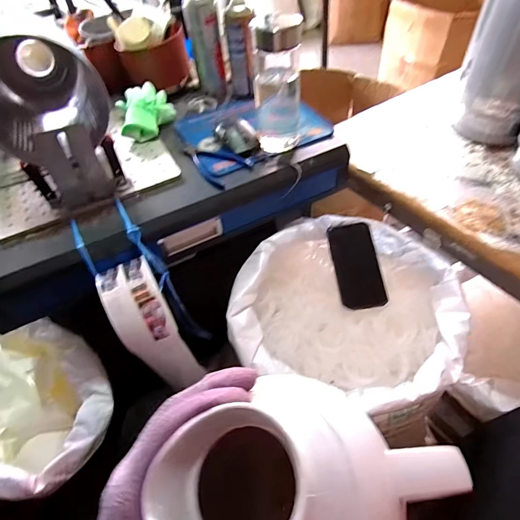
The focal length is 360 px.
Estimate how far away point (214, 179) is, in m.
0.619
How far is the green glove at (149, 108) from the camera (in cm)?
69.1
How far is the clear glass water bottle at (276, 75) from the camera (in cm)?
59.0
